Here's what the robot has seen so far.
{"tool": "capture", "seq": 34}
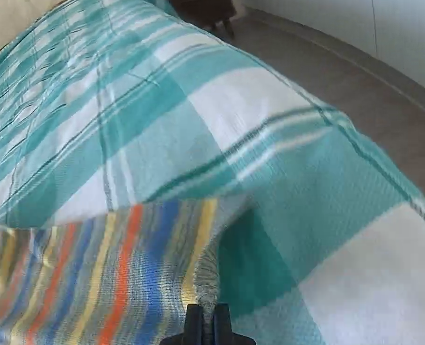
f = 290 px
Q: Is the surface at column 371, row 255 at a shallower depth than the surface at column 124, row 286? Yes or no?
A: yes
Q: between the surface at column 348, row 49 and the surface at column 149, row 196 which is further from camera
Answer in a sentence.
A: For the surface at column 348, row 49 versus the surface at column 149, row 196, the deeper object is the surface at column 348, row 49.
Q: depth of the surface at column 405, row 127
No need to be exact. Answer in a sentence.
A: The surface at column 405, row 127 lies at roughly 74 centimetres from the camera.
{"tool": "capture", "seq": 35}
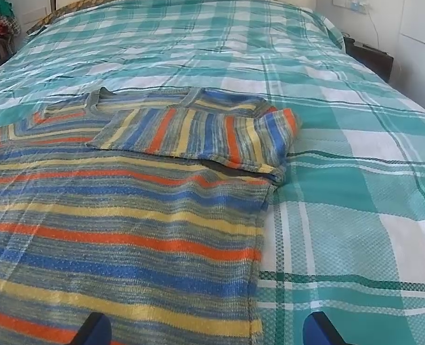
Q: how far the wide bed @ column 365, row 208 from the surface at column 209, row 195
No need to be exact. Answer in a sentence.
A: The actual distance between the wide bed @ column 365, row 208 and the surface at column 209, row 195 is close to 14 centimetres.
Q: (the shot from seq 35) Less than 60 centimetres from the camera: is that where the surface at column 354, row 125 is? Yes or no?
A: yes
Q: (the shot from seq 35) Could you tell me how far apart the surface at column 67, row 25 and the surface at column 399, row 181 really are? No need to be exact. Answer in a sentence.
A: The vector from the surface at column 67, row 25 to the surface at column 399, row 181 has a length of 180 centimetres.
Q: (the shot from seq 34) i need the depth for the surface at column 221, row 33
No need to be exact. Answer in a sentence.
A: Seen from the camera, the surface at column 221, row 33 lies at a depth of 152 centimetres.
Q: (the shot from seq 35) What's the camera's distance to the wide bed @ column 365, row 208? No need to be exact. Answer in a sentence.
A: From where the picture was taken, the wide bed @ column 365, row 208 is about 24 centimetres away.
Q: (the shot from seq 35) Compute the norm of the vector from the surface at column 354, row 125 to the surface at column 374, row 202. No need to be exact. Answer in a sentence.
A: The direct distance between the surface at column 354, row 125 and the surface at column 374, row 202 works out to 17 centimetres.
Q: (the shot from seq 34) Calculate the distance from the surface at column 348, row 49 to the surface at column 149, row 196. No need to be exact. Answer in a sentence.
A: The distance from the surface at column 348, row 49 to the surface at column 149, row 196 is 119 centimetres.
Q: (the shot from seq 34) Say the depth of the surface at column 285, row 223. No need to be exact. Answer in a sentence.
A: The surface at column 285, row 223 sits 15 centimetres from the camera.
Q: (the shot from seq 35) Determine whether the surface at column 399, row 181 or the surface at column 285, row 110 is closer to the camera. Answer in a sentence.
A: Out of the surface at column 399, row 181 and the surface at column 285, row 110, closest to the camera is the surface at column 399, row 181.
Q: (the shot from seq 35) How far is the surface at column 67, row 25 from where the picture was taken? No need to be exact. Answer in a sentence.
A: Looking through the camera, the surface at column 67, row 25 is about 141 centimetres away.
